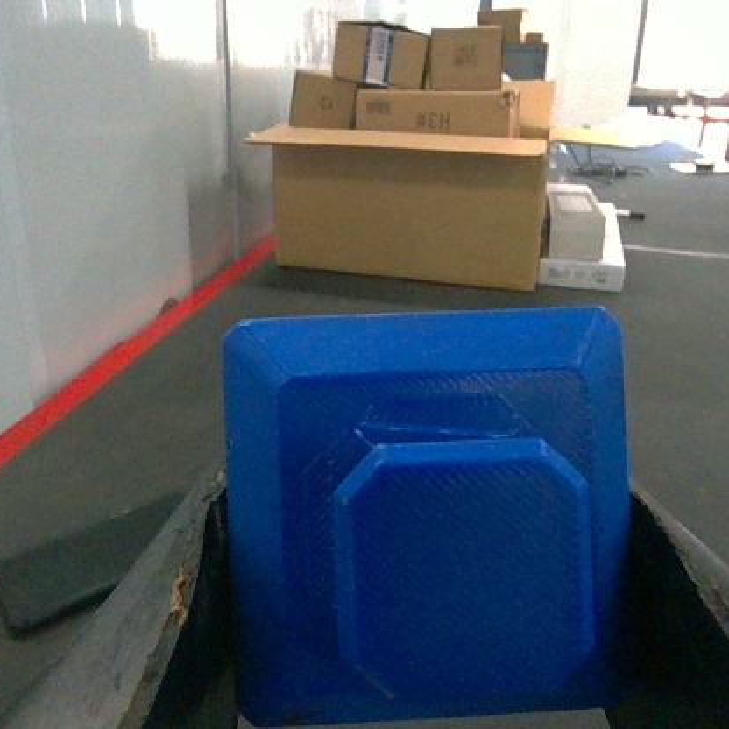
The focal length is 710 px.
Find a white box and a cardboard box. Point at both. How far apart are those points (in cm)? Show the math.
White box: pixel (605, 274), depth ~ 121.0 cm
Cardboard box: pixel (375, 53), depth ~ 120.1 cm
Difference in the image plane ~ 54.2 cm
Depth difference = 121.0 - 120.1 = 0.9 cm
Total distance = sqrt(difference in the image plane**2 + depth difference**2) = sqrt(54.2**2 + 0.9**2) = 54.2 cm
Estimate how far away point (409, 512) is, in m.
0.069
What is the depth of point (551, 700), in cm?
7.7
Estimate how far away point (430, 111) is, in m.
1.172
